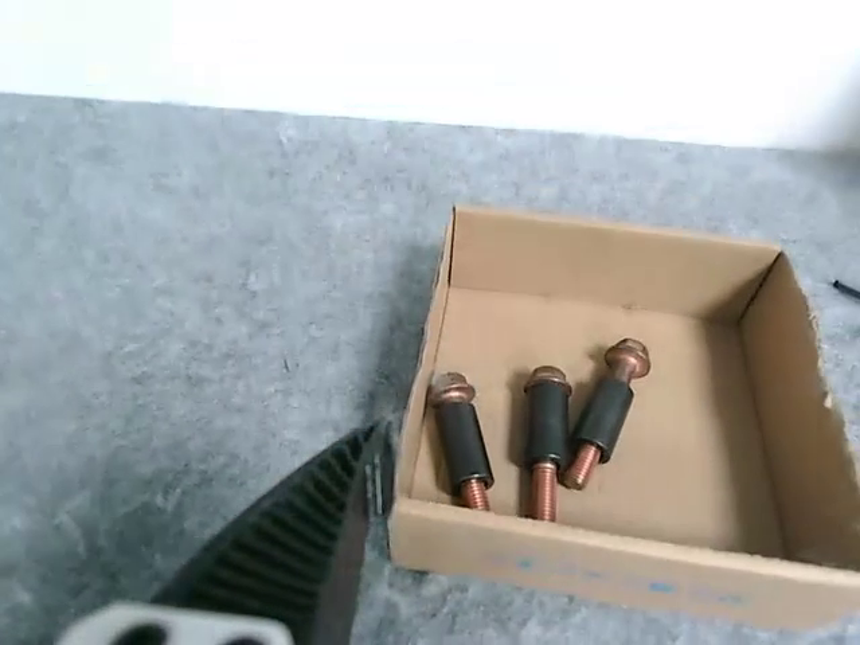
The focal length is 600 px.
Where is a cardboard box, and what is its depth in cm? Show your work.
Location: (720, 511)
Edges: (618, 602), (674, 231)
Span in the image = √((674 − 618)² + (602 − 231)²) = 375 px
Physical span ≈ 15.5 cm
Depth = focal length × physical span / span in the image = 600 × 15.5 / 375 = 24.8 cm
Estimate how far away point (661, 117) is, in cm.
40.1
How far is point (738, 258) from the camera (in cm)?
27.3
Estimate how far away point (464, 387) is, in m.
0.252
